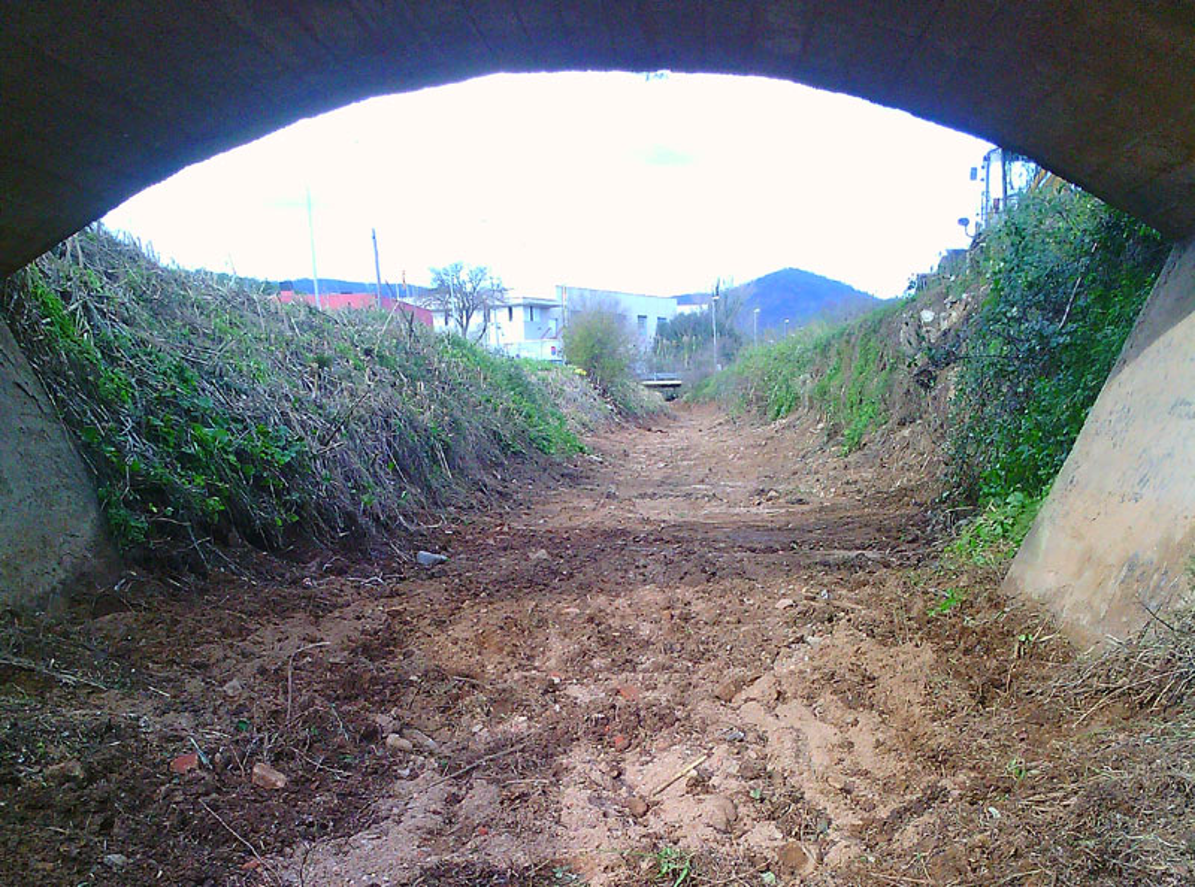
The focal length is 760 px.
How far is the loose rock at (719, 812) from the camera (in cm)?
287.5
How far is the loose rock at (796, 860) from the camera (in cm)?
260.4
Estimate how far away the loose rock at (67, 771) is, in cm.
262.2
